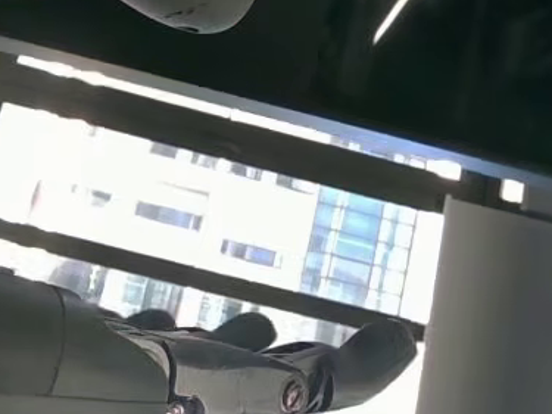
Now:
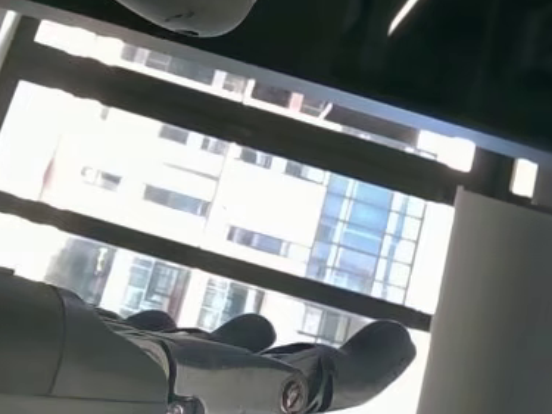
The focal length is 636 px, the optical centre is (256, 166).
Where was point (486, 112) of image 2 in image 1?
[471, 129]
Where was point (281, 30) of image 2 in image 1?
[263, 54]
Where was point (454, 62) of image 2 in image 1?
[435, 83]
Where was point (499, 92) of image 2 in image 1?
[483, 111]
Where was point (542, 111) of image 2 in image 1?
[527, 130]
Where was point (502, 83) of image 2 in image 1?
[485, 102]
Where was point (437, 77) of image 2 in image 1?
[419, 98]
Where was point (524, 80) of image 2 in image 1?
[508, 98]
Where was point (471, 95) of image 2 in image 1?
[454, 115]
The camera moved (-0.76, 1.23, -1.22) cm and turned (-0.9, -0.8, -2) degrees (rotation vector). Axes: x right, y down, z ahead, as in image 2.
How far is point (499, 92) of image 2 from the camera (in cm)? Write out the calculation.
In image 1: (483, 111)
Lens distortion: small
With the camera's turn undone = (483, 111) rotated by (0.9, 0.8, 2) degrees = (495, 109)
Shift in y = 109 - 92 = 17 px
Pixels from centre = 109 - 166 = -57 px
Depth = (focal length * move down - pixels from centre * move ahead) / shift = (636 * 1.23 - (-57) * (-1.22)) / 17 = (782.28 - 69.54) / 17 = 712.74 / 17 = 41.9 cm
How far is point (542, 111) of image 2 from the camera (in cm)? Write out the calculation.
In image 1: (527, 130)
Lens distortion: small
With the camera's turn undone = (527, 130) rotated by (0.9, 0.8, 2) degrees = (539, 129)
Shift in y = 129 - 111 = 18 px
Pixels from centre = 129 - 166 = -37 px
Depth = (focal length * move down - pixels from centre * move ahead) / shift = (636 * 1.23 - (-37) * (-1.22)) / 18 = (782.28 - 45.14) / 18 = 737.14 / 18 = 41.0 cm
